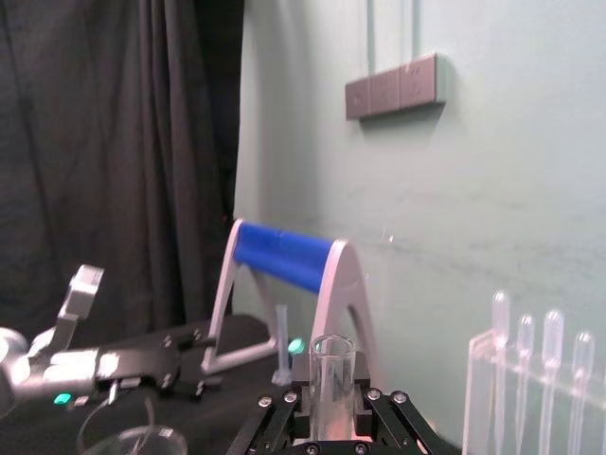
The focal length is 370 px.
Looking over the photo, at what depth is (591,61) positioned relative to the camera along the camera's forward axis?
535 mm

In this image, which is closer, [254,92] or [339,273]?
[339,273]

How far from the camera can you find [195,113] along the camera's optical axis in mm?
1005

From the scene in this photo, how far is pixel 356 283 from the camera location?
47.2cm

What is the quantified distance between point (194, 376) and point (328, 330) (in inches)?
13.42

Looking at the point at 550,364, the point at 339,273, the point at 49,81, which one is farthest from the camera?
the point at 49,81

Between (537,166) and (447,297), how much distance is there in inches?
12.20

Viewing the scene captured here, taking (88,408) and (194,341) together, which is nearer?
(194,341)

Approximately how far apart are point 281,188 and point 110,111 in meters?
0.585

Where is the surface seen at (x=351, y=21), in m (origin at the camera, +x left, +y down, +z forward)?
(-0.111, -0.522, 0.910)

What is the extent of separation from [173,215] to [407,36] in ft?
2.526

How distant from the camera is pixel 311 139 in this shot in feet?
3.618

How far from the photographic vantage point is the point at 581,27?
54.1cm

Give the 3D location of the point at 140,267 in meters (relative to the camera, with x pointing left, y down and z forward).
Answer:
(0.540, 0.111, 1.208)

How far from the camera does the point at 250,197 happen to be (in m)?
1.469

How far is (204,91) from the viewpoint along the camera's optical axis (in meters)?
1.026

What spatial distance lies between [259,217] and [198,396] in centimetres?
100.8

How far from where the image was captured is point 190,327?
87.3 centimetres

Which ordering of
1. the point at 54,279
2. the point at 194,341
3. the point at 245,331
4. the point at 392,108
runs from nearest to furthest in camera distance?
the point at 194,341 → the point at 392,108 → the point at 245,331 → the point at 54,279

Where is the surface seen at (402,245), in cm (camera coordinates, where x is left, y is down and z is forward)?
(-22.2, 2.6, 86.1)

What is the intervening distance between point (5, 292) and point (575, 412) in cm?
139.3

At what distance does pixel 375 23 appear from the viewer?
2.792ft

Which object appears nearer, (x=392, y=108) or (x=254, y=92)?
(x=392, y=108)
